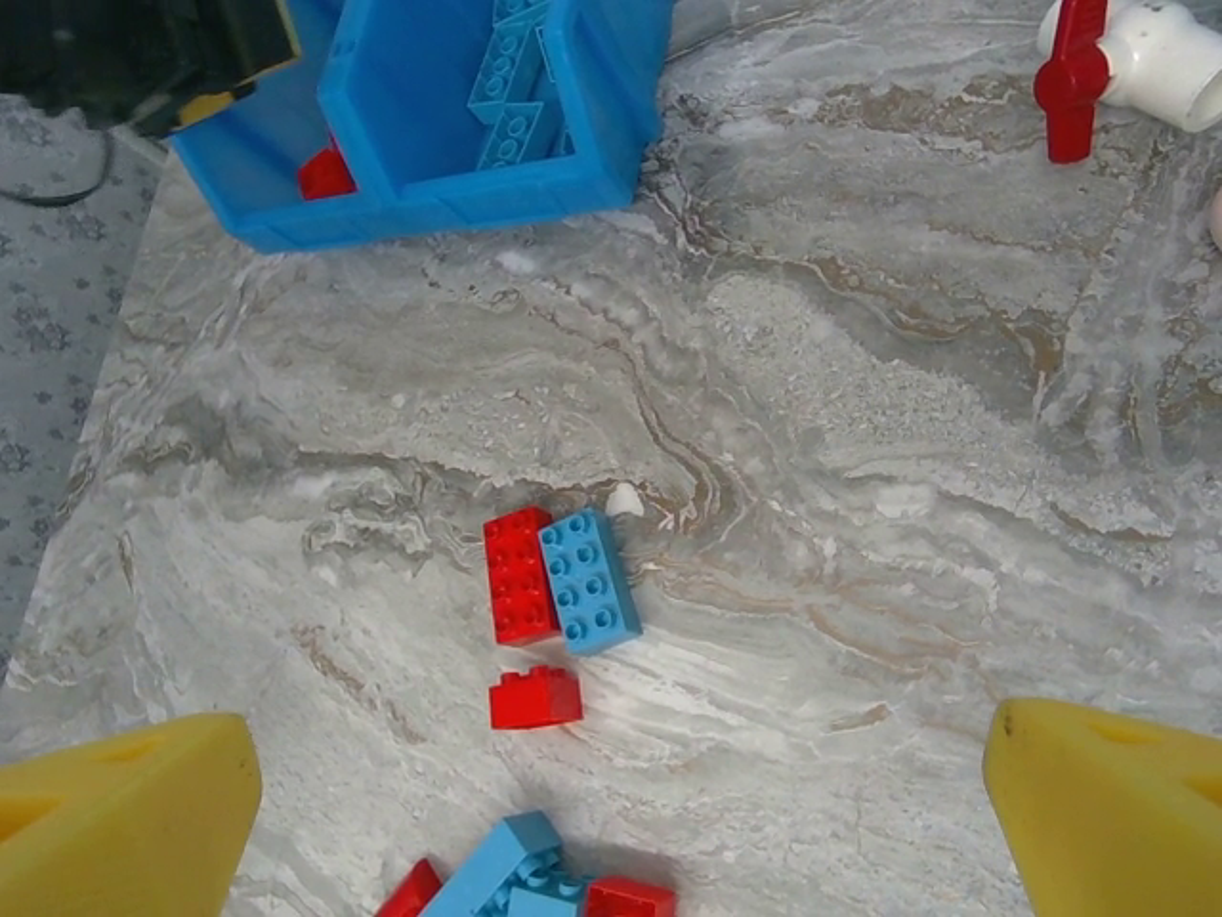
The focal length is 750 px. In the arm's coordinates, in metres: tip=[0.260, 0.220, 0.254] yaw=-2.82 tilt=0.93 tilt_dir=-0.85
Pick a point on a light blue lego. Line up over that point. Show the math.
Light blue lego: pixel (596, 610)
Going straight down, the gripper lands at: (905, 751)
Error right in the picture ≈ -0.121 m
Error up in the picture ≈ 0.064 m
Picture right, in the arm's axes = (cos(yaw), sin(yaw)) = (cos(-2.82), sin(-2.82)) = (-0.949, -0.316)
Picture up, in the arm's axes = (-sin(yaw), cos(yaw)) = (0.316, -0.949)
Move = error right × picture right + error up × picture up = -0.121 × (-0.949, -0.316) + 0.064 × (0.316, -0.949) = (0.135, -0.022) m
New position = tip + move = (0.260, 0.220) + (0.135, -0.022) = (0.395, 0.198) m
Length of the move = √(0.135² + (-0.022)²) = 0.137 m
Lined up before the move (within 0.02 m)? 0.137 ≥ 0.02, so no
